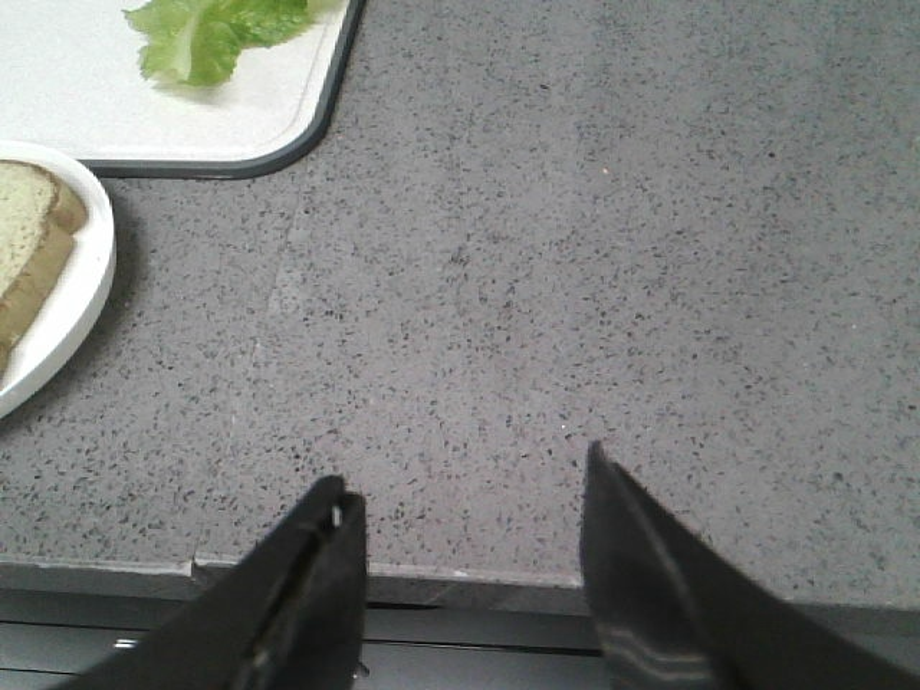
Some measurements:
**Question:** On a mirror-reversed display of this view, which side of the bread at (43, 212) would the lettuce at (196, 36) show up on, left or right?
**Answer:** Left

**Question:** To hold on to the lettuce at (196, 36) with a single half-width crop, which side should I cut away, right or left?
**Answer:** Right

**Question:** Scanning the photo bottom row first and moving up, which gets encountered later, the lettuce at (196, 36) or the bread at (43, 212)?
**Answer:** The lettuce

